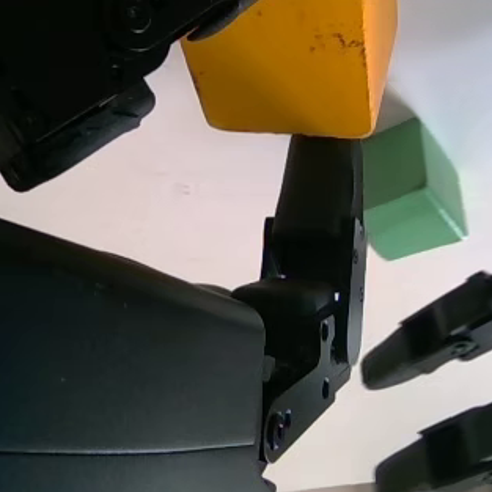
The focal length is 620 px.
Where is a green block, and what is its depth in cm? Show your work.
Location: (414, 211)
Endpoints: (392, 128), (423, 250)
Size in pixels = sqrt((423 - 392)^2 + (250 - 128)^2) = 126 px
True size: about 6.5 cm
Distance from the camera = focal length * true size / size in pixels = 620 * 6.5 / 126 = 32.0 cm
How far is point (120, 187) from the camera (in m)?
0.385
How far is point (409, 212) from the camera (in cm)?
30.3
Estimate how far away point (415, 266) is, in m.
0.409
